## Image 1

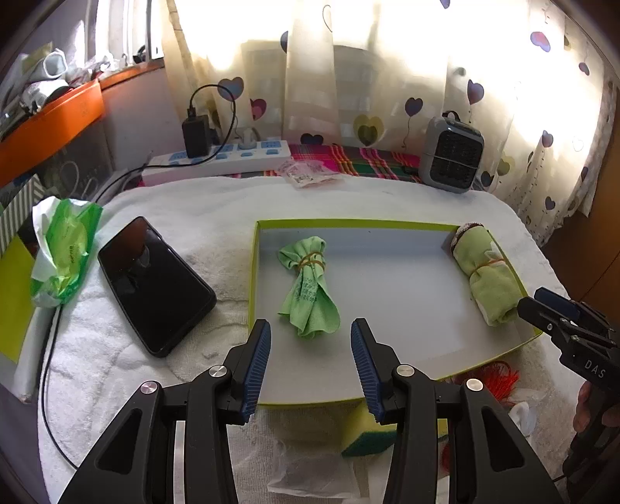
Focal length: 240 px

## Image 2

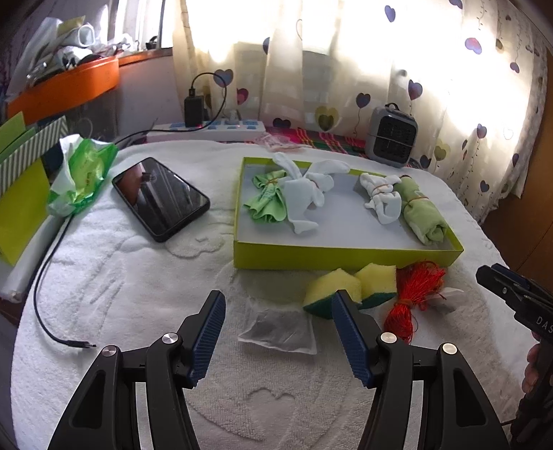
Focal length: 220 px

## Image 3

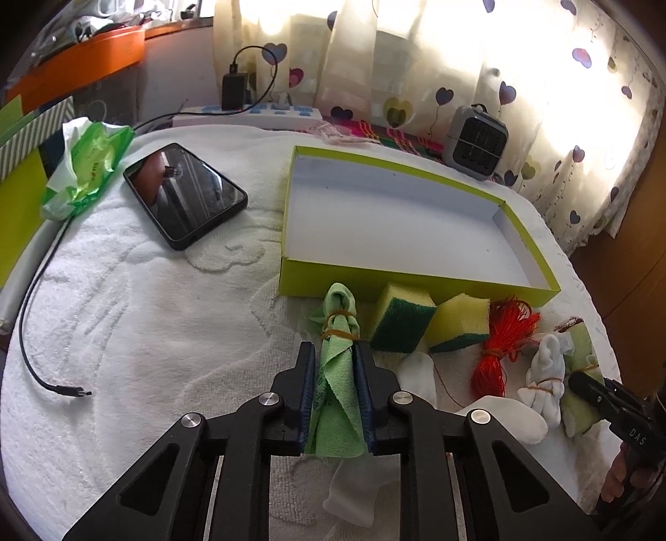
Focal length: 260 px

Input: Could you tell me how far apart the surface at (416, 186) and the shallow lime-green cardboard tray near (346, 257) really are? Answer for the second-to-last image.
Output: 187 millimetres
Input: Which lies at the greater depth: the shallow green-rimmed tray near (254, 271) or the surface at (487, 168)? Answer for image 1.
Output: the surface at (487, 168)
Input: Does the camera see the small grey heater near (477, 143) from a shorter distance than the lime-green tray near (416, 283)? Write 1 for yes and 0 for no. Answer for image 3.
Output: 0
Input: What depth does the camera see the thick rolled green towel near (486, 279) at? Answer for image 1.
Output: 189 millimetres
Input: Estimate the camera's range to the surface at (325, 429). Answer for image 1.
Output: 134 millimetres
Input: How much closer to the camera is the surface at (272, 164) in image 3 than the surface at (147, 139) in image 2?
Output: 133 millimetres
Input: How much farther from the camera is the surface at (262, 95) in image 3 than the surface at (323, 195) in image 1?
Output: 71 millimetres
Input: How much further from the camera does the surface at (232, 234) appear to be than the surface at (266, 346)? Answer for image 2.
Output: 83 millimetres
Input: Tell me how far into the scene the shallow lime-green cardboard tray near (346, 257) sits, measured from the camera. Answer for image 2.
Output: 186 millimetres
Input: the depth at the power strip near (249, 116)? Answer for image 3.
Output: 328 millimetres
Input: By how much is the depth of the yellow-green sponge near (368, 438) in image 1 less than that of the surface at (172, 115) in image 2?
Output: 362 millimetres
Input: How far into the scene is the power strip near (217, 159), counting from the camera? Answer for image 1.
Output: 331 millimetres
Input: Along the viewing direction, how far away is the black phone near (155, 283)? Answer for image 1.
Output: 179 millimetres
